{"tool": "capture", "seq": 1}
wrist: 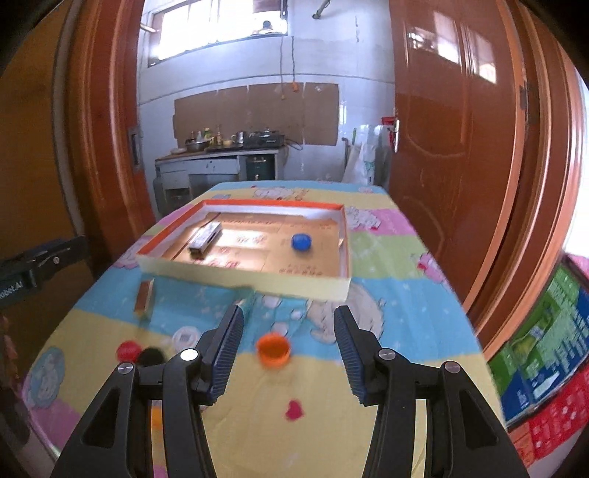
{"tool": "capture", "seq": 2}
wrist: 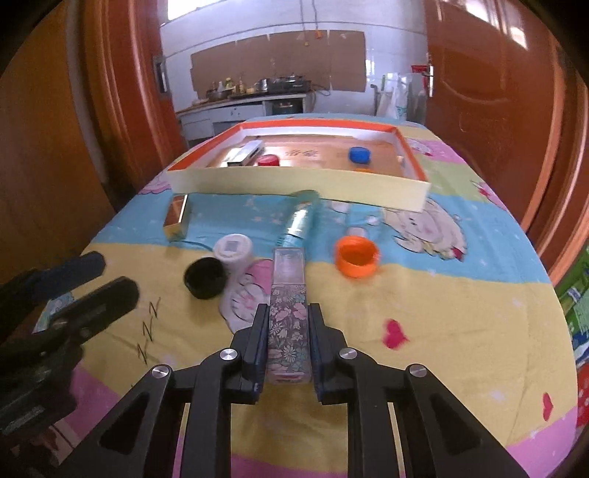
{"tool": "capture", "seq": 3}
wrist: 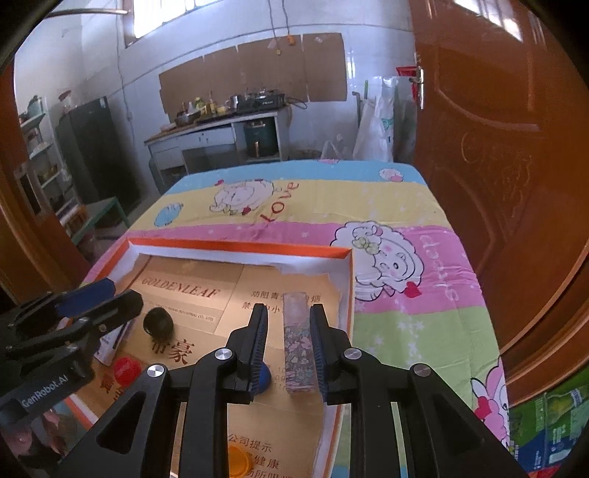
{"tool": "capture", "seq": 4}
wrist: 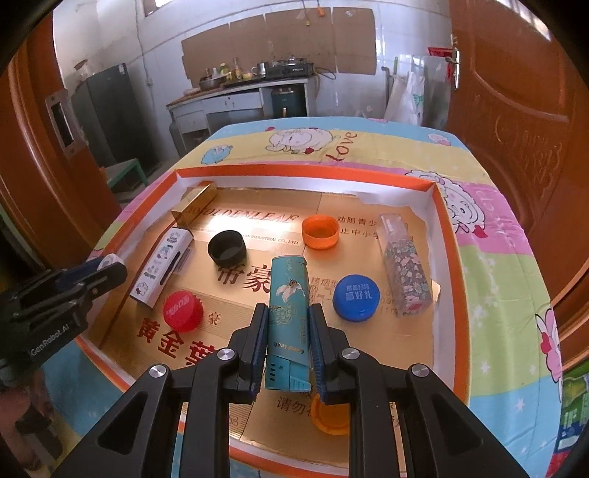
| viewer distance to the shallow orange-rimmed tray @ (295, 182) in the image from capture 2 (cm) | 21.4 |
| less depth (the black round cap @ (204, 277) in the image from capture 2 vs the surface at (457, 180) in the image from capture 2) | black round cap @ (204, 277) in the image from capture 2 |
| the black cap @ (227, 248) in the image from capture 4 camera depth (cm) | 18.2 |
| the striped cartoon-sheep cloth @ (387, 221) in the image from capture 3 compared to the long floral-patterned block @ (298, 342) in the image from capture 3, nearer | long floral-patterned block |
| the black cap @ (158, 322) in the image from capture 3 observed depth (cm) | 17.8 |
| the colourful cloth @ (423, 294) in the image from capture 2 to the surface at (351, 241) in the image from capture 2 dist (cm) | 6.4 |
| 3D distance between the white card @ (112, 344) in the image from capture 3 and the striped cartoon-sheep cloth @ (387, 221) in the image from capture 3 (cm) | 35.4 |
